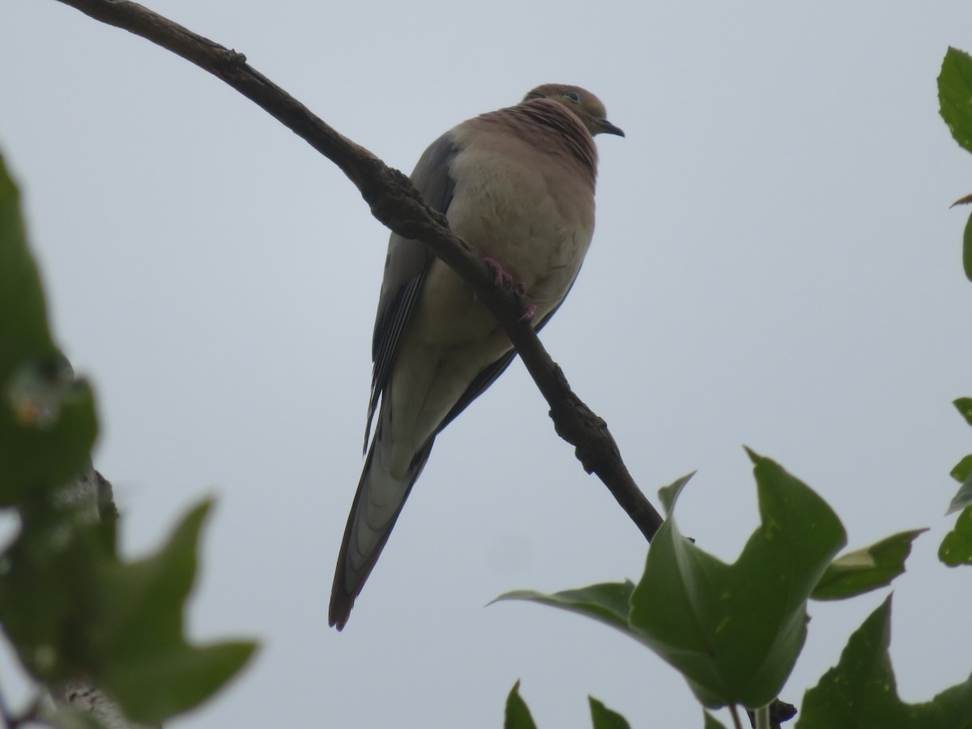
From the viewpoint, the mourning dove seen at (442,317) is farther than pixel (98,586) by approximately 400 mm.
The estimated depth of pixel (36,360) from the camera is 297 mm.
The distance between the lens and pixel (159,577) is 299 mm.
The distance between the camera and pixel (11,456) comes out to 299 mm.
distance from the mourning dove seen at (442,317) to pixel (98,586) is roughly 408 mm
